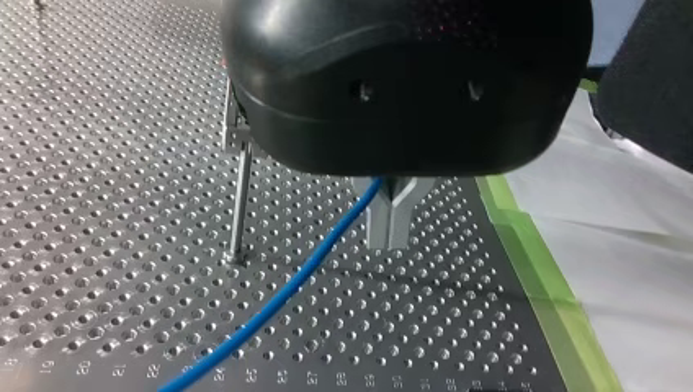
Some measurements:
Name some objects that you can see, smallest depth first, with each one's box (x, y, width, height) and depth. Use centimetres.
1. metal post: [230, 142, 22, 113]; 34.8 cm
2. green tape: [477, 176, 146, 216]; 39.5 cm
3. green tape: [579, 78, 19, 15]; 93.1 cm

